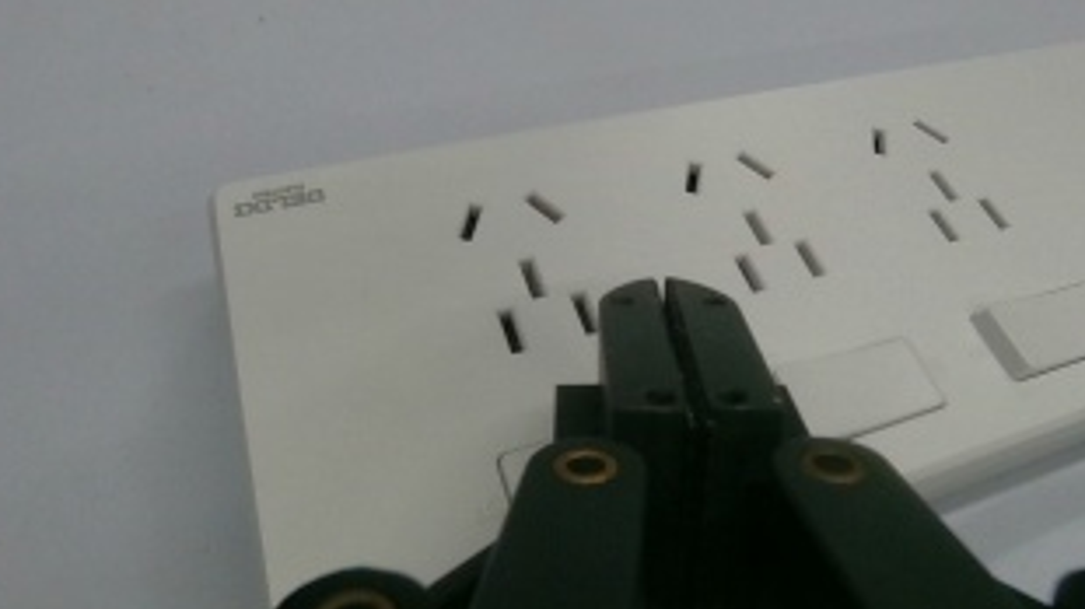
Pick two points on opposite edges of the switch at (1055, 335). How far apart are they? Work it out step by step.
Real size ≈ 1.3 cm
Edges: (1042, 295), (1064, 362)
Apparent size = sqrt((1064 - 1042)^2 + (362 - 295)^2) = 71 px
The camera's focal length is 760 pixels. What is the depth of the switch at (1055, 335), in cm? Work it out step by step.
Depth = focal length * real size / apparent size = 760 * 1.3 / 71 = 13.9 cm
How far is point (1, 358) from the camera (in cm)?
13.7
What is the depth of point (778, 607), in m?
0.073
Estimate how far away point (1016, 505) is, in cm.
14.5
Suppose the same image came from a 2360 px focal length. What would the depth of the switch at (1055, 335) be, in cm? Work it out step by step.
Depth = focal length * real size / apparent size = 2360 * 1.3 / 71 = 43.2 cm
